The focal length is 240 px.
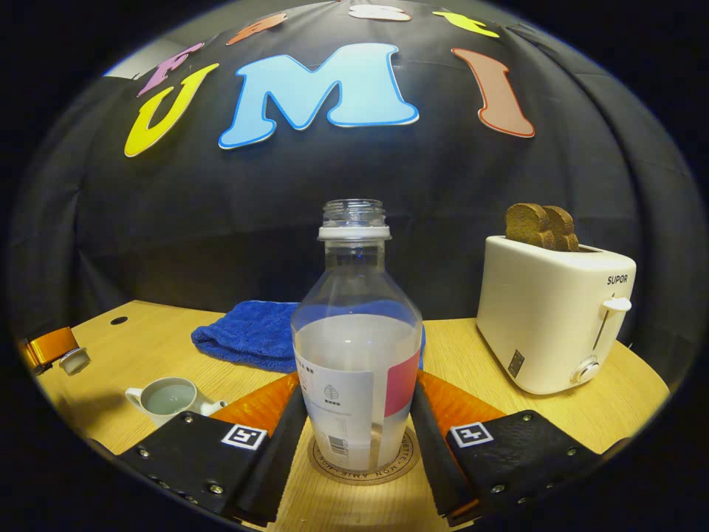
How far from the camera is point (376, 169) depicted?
0.354 metres

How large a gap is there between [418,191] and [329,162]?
0.510ft

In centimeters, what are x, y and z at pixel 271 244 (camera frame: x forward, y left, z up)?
(40.1, 14.8, 4.4)

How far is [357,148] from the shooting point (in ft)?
1.133

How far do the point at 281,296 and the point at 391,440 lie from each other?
1.225 ft

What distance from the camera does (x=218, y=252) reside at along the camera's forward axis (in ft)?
1.370

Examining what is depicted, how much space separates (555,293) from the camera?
152mm

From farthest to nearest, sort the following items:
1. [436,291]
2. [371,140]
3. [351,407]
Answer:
[436,291] > [371,140] > [351,407]

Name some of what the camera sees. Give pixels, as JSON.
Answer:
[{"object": "teapot lid", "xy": [76, 360]}, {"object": "water bottle", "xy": [357, 348]}, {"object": "coaster", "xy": [362, 478]}]

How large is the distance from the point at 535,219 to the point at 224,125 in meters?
0.545

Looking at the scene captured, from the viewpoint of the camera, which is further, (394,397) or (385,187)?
(385,187)

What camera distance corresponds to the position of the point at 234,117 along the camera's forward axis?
330 mm

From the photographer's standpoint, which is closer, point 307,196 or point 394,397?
point 394,397

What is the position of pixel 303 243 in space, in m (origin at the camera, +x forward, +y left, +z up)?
(0.396, 0.088, 0.044)

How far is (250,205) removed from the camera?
383 millimetres

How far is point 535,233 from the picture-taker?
20.1 cm

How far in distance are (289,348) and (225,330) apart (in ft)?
0.343

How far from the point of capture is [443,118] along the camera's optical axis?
12.70 inches
